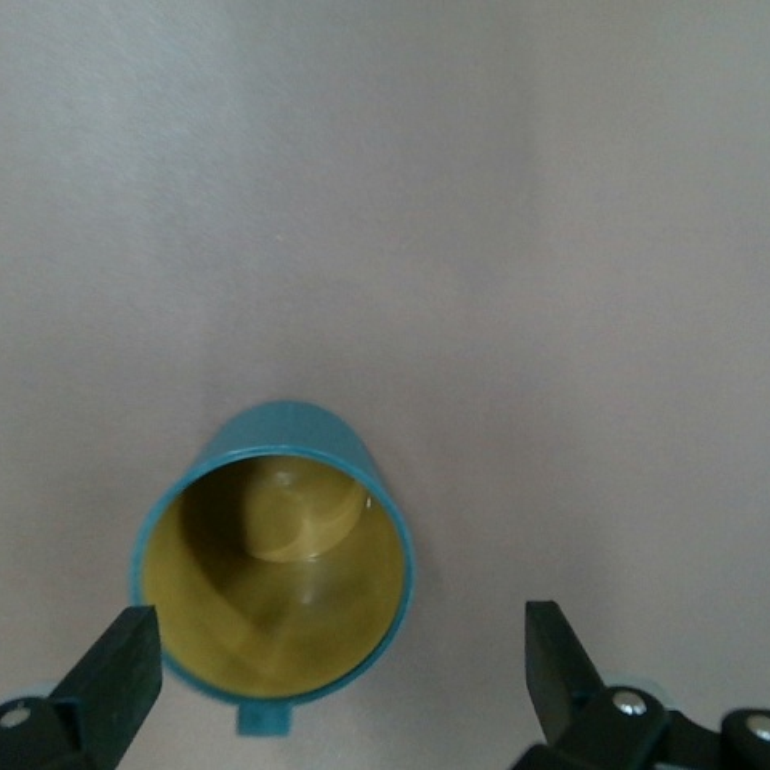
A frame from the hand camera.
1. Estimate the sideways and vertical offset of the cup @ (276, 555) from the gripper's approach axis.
left by 3.3 cm, down by 2.1 cm
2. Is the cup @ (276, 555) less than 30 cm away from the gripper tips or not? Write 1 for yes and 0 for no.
1
